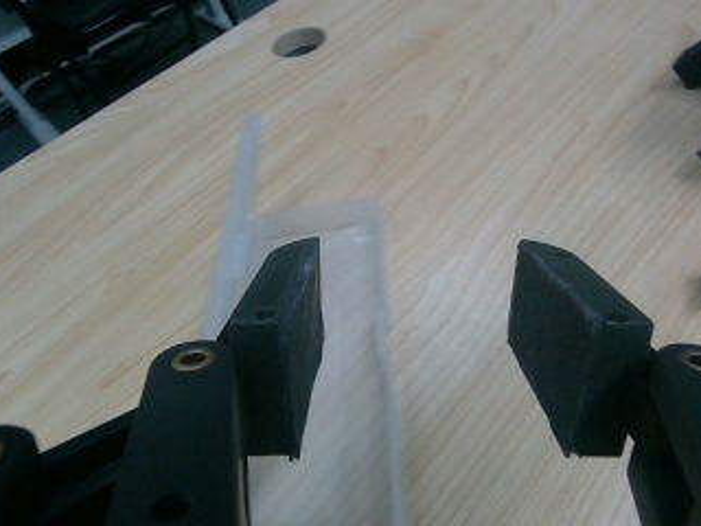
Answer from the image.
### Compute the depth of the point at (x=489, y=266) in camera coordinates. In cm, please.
24.4

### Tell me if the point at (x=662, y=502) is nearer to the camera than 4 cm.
No.

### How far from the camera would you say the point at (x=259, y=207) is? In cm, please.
30.7

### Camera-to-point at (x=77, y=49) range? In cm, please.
164.6

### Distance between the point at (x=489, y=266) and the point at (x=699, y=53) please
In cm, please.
19.1

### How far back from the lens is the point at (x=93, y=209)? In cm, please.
34.1

